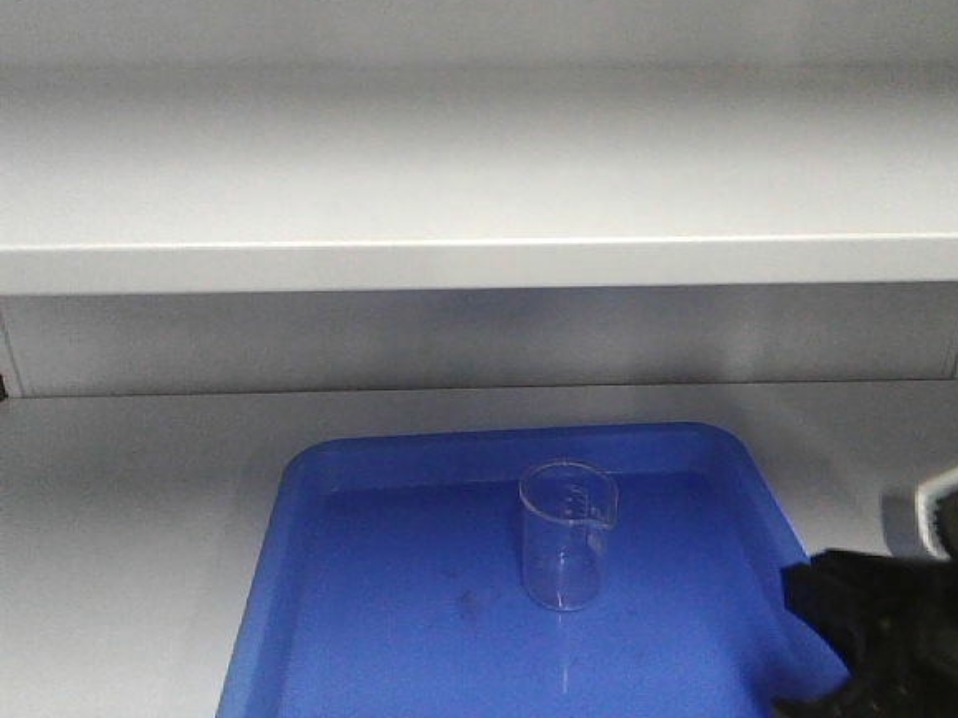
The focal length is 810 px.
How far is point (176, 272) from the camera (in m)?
0.292
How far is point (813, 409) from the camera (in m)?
0.703
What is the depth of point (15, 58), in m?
0.597
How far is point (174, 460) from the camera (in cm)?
63.4
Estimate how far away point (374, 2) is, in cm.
60.1
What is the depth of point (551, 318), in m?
0.718
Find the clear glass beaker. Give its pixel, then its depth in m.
(563, 555), 0.526 m
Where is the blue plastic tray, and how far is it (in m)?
(387, 574), 0.522 m
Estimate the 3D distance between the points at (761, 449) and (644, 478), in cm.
11.2
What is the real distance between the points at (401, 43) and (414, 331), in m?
0.242
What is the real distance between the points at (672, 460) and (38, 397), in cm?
54.6
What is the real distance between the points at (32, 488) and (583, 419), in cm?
42.3
